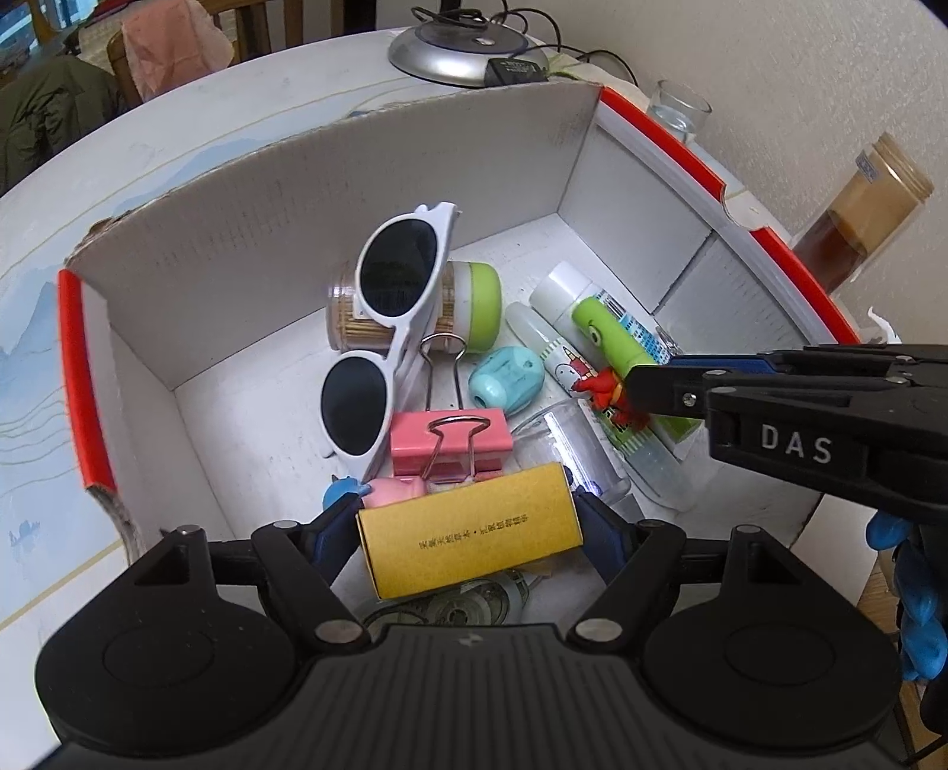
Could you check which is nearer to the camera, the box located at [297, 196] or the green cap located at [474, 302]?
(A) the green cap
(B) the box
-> B
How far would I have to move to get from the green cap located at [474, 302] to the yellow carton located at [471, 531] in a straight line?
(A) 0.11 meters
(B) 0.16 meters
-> A
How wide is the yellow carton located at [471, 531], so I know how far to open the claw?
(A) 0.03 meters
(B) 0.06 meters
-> A
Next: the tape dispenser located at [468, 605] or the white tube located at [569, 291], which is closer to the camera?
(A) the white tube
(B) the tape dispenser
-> B
